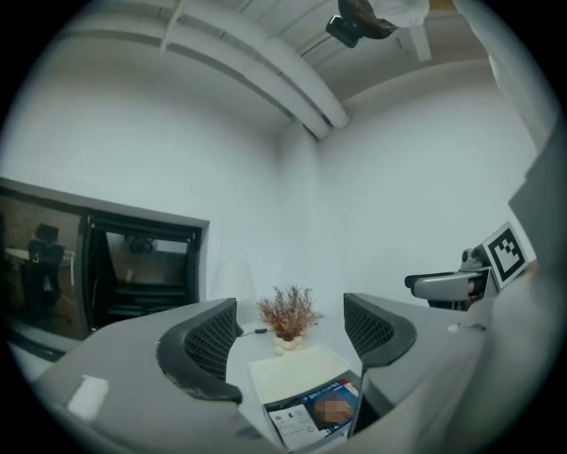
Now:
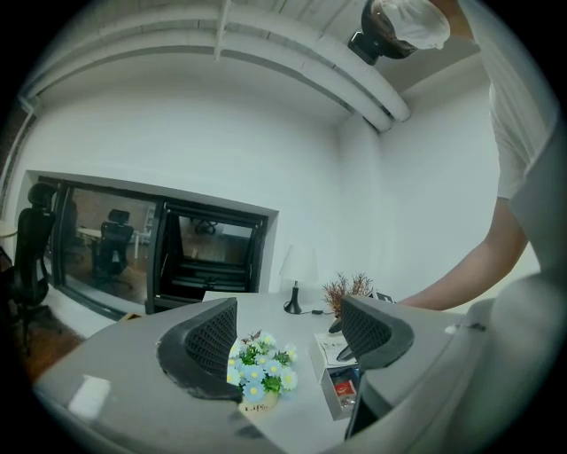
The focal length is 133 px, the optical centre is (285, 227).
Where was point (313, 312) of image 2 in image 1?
[256, 332]
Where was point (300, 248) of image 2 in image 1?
[230, 263]
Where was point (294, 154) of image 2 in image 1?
[230, 160]
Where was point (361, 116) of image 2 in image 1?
[302, 124]
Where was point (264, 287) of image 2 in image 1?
hidden
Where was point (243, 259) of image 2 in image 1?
[181, 279]
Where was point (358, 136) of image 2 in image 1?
[297, 145]
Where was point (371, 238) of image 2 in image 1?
[312, 243]
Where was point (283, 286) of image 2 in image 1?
hidden
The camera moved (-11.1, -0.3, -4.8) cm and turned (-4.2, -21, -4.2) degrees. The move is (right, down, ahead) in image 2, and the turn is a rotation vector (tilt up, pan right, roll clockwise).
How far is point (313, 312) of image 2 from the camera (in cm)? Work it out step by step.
In image 1: (256, 332)
Lens distortion: too large to triangulate
Depth ≈ 63.8 cm
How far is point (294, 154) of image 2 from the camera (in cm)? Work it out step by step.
In image 1: (230, 160)
Lens distortion: too large to triangulate
Depth ≈ 107.9 cm
